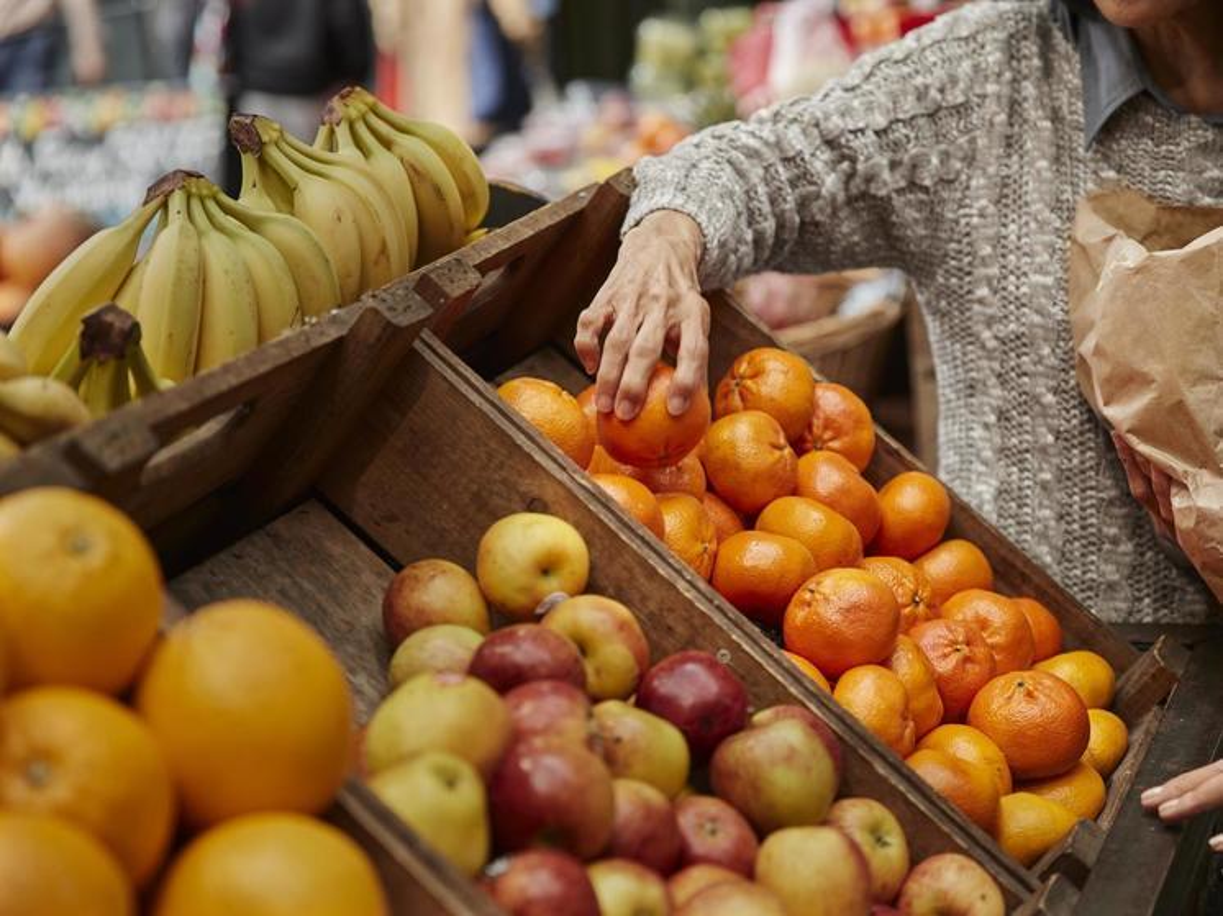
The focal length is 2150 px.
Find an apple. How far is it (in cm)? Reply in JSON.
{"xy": [440, 723], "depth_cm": 107.3}
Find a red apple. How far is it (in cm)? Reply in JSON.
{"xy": [551, 798], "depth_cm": 105.5}
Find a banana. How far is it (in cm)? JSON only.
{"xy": [79, 289], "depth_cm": 132.2}
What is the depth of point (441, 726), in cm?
107.3
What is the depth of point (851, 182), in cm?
186.1
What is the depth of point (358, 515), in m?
1.375
